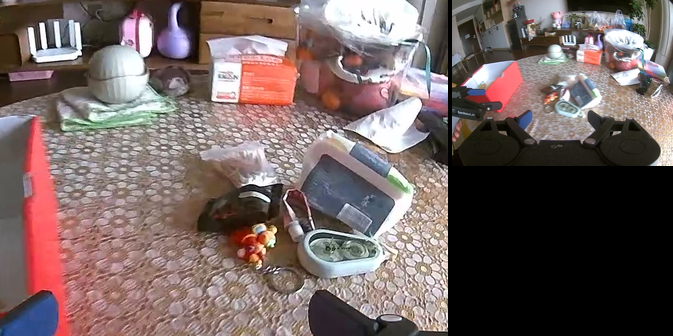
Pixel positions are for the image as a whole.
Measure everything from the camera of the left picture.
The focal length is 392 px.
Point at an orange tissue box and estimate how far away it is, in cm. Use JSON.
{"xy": [251, 75], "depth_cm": 55.1}
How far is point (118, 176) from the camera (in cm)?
42.6
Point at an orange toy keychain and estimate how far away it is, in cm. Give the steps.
Position in the image: (254, 242)
Edge pixels: (237, 254), (276, 238)
Apparent span = sqrt((276 - 237)^2 + (254 - 238)^2) = 42 px
Physical span ≈ 3.7 cm
Distance = focal length * physical span / apparent span = 392 * 3.7 / 42 = 34.5 cm
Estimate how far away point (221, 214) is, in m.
0.348
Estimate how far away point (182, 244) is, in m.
0.346
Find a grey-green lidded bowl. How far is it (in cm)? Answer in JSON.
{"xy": [118, 72], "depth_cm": 51.3}
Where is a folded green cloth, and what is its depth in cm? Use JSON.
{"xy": [115, 109], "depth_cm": 53.3}
